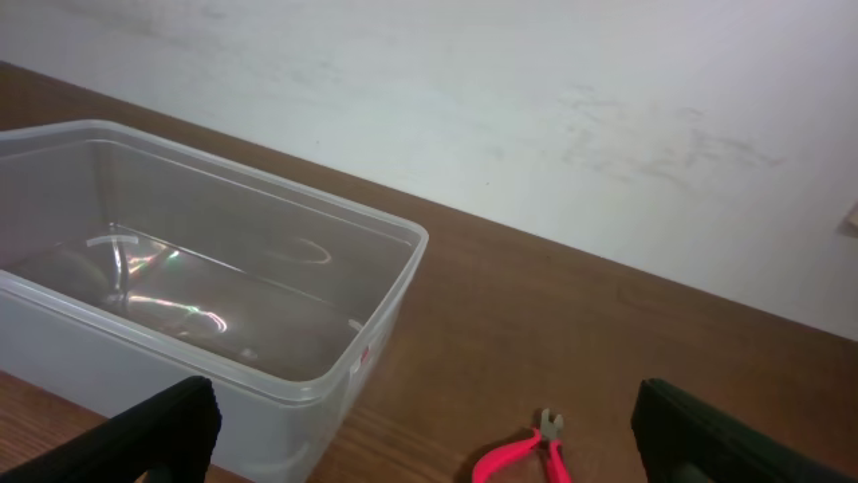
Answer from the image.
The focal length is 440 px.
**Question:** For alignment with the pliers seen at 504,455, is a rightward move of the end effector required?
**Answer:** Yes.

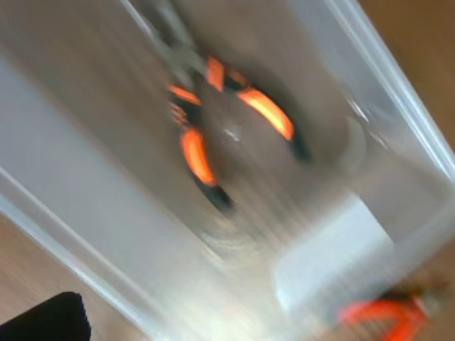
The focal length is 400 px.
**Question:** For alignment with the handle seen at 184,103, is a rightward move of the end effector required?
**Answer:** No.

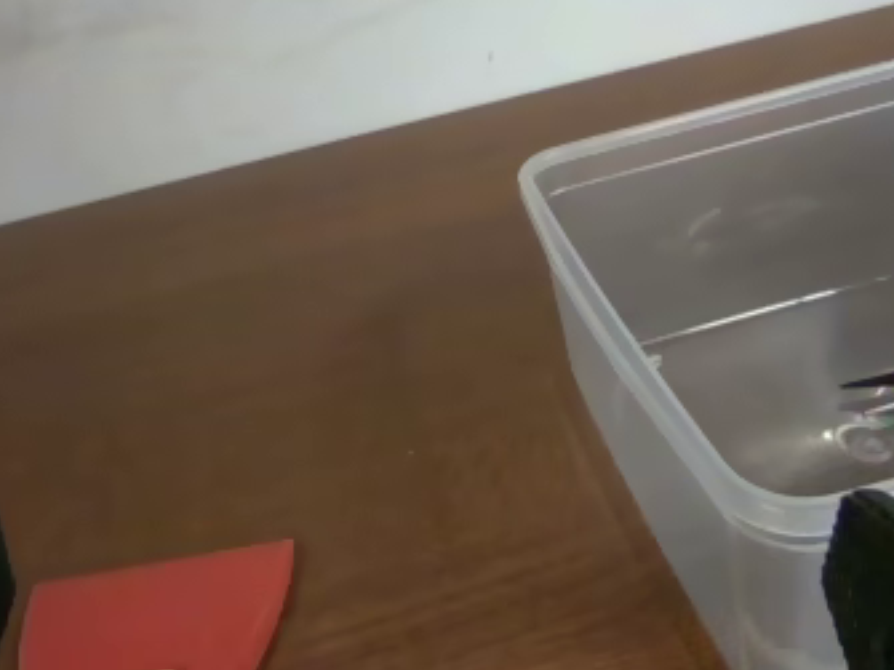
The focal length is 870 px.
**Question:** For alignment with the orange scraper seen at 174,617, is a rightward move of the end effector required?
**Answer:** No.

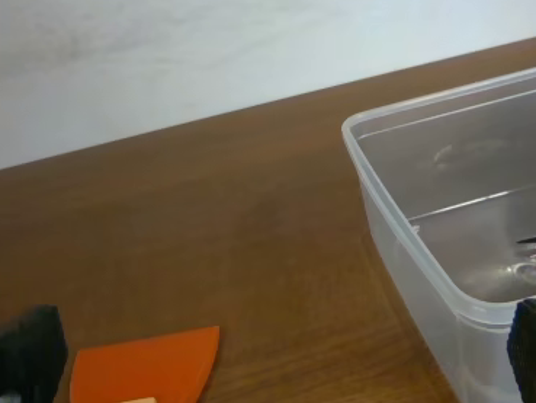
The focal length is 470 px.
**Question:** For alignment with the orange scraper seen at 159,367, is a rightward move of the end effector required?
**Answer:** No.

